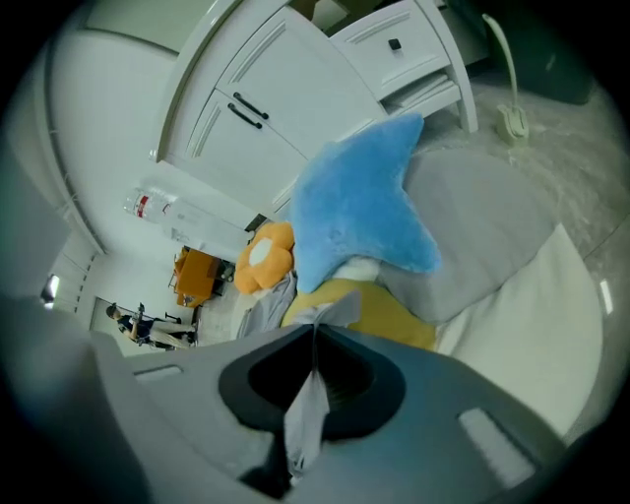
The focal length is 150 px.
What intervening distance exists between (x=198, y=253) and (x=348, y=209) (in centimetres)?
185.8

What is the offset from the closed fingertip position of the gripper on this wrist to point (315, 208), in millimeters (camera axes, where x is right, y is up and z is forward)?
(6, 119, 108)

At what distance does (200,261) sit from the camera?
1.43 metres

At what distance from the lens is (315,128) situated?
35.9 centimetres

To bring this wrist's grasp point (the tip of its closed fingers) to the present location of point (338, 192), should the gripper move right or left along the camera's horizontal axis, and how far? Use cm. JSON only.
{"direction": "right", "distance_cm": 3.6}

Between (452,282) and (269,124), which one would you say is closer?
(452,282)

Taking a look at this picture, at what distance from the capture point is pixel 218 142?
35.3cm

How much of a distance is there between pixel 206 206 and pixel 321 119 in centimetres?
126.4

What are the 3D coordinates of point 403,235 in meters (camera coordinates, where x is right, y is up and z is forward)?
(0.097, 0.019, 0.153)

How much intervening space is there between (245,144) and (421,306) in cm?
59.3

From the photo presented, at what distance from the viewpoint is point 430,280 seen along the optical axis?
0.589 feet

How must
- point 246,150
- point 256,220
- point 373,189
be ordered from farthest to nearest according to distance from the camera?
point 256,220 → point 246,150 → point 373,189

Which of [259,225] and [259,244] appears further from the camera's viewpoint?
[259,225]

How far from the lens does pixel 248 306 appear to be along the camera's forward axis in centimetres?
51.0

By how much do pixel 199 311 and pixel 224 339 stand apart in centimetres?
175.8

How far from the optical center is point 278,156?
0.43 m

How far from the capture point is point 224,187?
508 millimetres

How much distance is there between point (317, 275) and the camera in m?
0.28

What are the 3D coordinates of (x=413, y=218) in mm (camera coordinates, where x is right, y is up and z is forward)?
(111, 40, 150)

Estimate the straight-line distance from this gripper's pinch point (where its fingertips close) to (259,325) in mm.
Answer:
380

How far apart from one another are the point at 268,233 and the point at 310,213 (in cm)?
37.6

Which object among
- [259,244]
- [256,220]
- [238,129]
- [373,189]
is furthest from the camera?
[256,220]

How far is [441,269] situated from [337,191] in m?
0.18

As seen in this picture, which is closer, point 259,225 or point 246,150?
point 246,150

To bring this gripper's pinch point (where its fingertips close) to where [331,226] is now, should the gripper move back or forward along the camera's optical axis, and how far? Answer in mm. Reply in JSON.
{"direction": "forward", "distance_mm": 105}

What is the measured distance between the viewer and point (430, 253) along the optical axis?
13.9 centimetres

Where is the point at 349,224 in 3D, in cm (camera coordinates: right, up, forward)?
(4.4, 3.7, 19.3)
